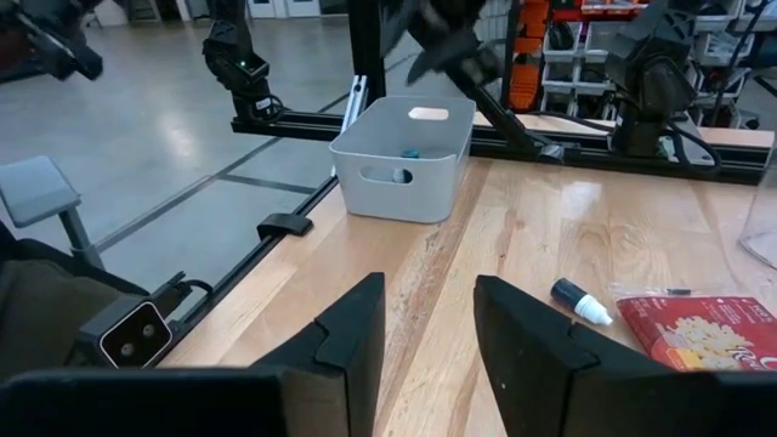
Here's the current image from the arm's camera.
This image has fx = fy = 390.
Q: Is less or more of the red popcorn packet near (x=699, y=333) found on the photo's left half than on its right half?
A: less
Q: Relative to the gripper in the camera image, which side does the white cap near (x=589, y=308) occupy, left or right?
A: right
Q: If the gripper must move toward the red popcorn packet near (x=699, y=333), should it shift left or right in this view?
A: right
